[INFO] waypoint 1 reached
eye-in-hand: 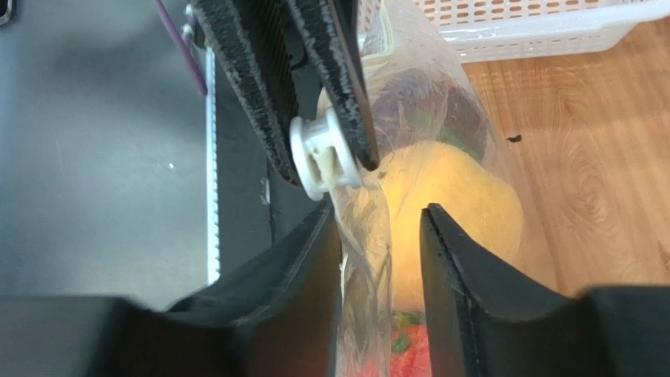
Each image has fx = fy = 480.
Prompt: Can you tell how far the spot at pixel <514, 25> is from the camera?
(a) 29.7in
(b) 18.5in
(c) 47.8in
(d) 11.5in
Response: (d) 11.5in

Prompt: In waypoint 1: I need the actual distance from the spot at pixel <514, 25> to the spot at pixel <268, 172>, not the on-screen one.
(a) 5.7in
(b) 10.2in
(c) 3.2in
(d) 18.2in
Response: (b) 10.2in

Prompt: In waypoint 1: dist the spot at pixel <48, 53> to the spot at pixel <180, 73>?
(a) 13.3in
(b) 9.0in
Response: (b) 9.0in

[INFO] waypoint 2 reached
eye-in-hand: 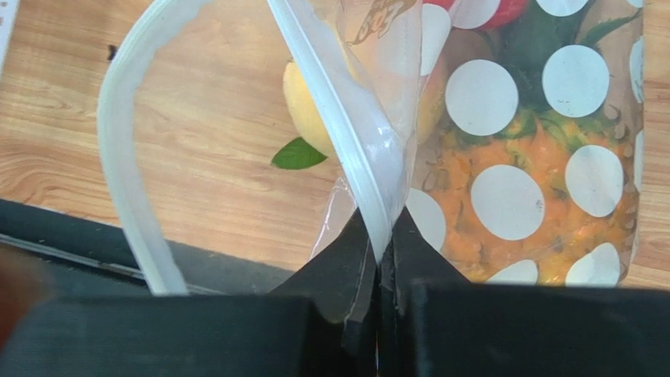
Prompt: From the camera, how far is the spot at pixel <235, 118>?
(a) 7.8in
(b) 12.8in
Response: (b) 12.8in

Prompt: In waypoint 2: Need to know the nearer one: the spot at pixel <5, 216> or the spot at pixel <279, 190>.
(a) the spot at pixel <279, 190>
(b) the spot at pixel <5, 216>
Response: (a) the spot at pixel <279, 190>

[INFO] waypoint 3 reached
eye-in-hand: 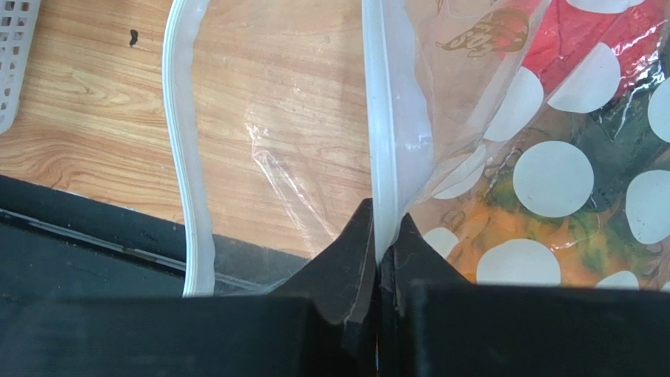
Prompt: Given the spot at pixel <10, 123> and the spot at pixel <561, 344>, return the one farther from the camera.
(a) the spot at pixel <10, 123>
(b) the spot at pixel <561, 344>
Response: (a) the spot at pixel <10, 123>

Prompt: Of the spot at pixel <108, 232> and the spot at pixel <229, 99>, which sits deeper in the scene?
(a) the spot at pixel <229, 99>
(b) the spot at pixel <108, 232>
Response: (b) the spot at pixel <108, 232>

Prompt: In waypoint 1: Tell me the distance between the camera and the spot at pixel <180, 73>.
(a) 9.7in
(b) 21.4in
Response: (b) 21.4in

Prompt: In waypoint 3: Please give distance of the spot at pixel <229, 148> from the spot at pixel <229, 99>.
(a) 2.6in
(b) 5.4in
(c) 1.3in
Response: (c) 1.3in

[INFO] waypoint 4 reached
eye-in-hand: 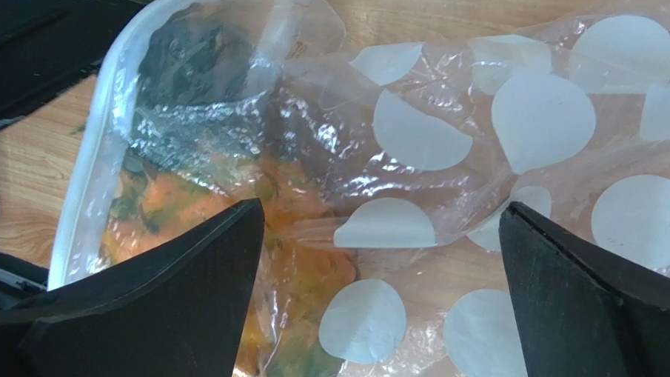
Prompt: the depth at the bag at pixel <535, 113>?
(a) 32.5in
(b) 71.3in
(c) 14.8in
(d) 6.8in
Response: (d) 6.8in

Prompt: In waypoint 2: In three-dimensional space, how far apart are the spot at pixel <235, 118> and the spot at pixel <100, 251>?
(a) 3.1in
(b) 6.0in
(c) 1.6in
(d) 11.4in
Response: (b) 6.0in

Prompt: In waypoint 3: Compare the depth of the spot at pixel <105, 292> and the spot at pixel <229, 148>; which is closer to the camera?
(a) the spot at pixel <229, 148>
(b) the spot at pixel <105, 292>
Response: (a) the spot at pixel <229, 148>

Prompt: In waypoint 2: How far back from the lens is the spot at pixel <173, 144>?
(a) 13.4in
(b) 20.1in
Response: (a) 13.4in

